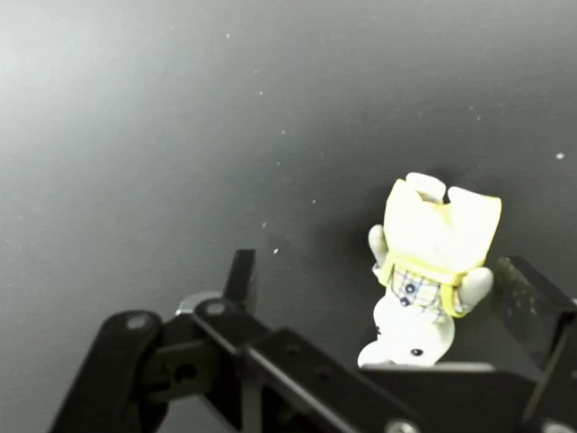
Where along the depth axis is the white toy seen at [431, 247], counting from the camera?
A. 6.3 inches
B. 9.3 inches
A. 6.3 inches
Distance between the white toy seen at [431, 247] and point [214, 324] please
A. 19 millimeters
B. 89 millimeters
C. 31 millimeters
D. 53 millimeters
B. 89 millimeters
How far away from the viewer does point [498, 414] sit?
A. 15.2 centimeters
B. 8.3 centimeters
B. 8.3 centimeters
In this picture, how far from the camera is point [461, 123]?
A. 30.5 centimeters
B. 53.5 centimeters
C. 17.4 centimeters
C. 17.4 centimeters
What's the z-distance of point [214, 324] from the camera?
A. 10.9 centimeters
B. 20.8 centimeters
A. 10.9 centimeters
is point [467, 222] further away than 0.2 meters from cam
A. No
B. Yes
A. No
